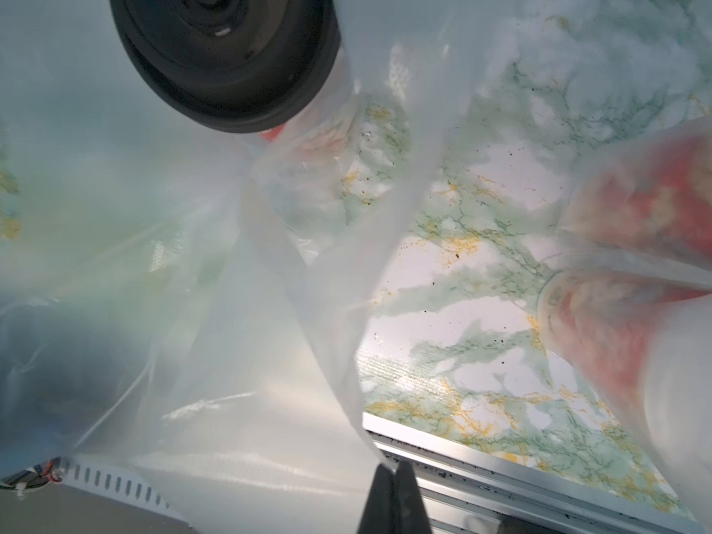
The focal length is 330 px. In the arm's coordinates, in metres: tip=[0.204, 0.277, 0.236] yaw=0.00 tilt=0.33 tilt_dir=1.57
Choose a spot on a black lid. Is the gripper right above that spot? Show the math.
Black lid: pixel (235, 60)
Spot straight below the gripper: (382, 316)
Error right in the image ≈ -0.056 m
Error up in the image ≈ 0.126 m
Image right, in the arm's axes = (cos(yaw), sin(yaw)) = (cos(0.00), sin(0.00)) = (1.000, 0.000)
Image up, in the arm's axes = (-sin(yaw), cos(yaw)) = (0.000, 1.000)
Move = error right × image right + error up × image up = -0.056 × (1.000, 0.000) + 0.126 × (0.000, 1.000) = (-0.056, 0.126) m
New position = tip + move = (0.204, 0.277) + (-0.056, 0.126) = (0.148, 0.403) m
Length of the move = √((-0.056)² + 0.126²) = 0.138 m
Lined up (within 0.02 m)? 0.138 ≥ 0.02, so no
